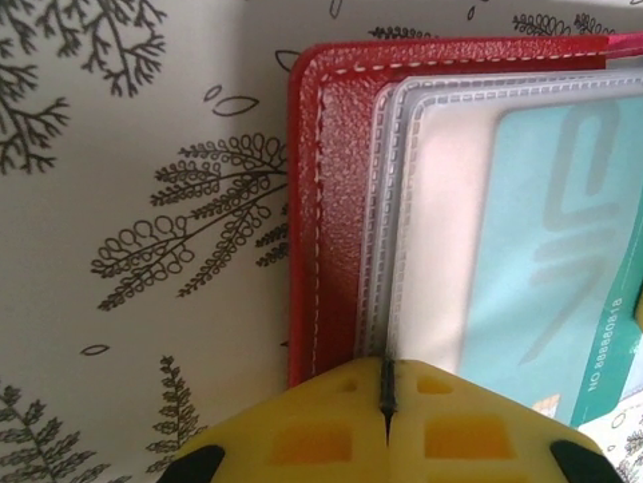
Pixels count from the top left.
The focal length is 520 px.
| gripper line to the teal credit card near (x=572, y=236), vertical (wrist cam) | Up 20mm |
| fingertips → the red cover near (x=308, y=236) | 35mm |
| the teal credit card near (x=572, y=236) lateral side relative to the gripper | Right |
| remaining stroke from the fingertips to the teal credit card near (x=572, y=236) | 18mm |
